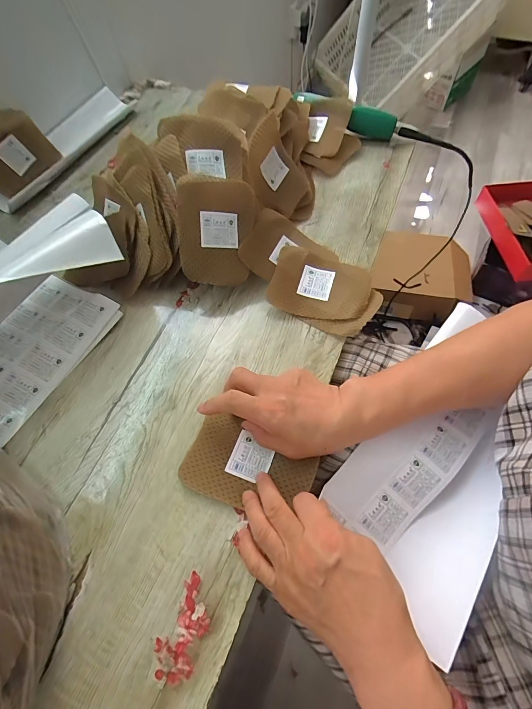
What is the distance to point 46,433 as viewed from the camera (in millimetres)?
368

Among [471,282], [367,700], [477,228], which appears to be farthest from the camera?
[477,228]

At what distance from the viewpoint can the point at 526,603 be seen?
207mm

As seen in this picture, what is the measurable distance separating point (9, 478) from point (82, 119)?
72.7 cm

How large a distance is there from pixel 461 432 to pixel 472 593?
5.35 inches

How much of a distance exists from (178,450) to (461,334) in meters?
0.31

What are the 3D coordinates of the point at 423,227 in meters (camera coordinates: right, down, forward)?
(0.622, -0.503, 1.332)

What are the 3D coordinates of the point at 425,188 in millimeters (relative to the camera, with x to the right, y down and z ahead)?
(629, -651, 1329)

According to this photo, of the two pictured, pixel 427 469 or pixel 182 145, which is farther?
pixel 182 145

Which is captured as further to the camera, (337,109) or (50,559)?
(337,109)

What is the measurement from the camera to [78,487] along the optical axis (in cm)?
33.9

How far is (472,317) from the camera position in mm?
400

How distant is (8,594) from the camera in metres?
0.24

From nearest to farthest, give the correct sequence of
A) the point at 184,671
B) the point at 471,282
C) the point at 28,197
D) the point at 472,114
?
1. the point at 184,671
2. the point at 28,197
3. the point at 471,282
4. the point at 472,114

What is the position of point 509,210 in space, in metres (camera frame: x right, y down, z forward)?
(0.725, -0.430, 1.007)

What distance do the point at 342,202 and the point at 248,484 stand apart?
0.44 metres

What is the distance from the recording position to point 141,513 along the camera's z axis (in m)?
0.32

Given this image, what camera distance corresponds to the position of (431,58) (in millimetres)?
1328

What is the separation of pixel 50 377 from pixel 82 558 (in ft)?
0.66

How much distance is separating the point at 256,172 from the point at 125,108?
0.43 m

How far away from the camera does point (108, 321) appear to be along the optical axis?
42.7cm

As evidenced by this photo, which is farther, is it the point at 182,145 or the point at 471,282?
the point at 471,282

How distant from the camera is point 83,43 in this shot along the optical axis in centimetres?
62.1
